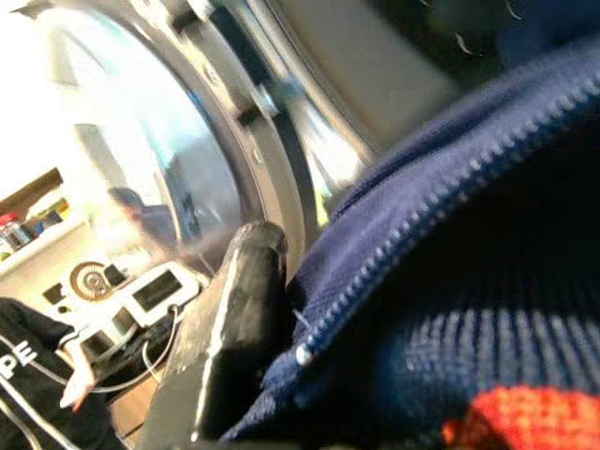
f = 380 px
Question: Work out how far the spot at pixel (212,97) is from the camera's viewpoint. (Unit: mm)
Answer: 268 mm

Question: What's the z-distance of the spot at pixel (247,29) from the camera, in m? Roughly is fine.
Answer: 0.24 m

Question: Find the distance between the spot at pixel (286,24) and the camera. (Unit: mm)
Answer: 238 mm

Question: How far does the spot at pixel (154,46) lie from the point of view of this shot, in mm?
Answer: 259 mm

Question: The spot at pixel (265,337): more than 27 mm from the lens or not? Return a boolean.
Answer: True

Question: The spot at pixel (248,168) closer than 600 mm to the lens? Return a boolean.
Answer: True

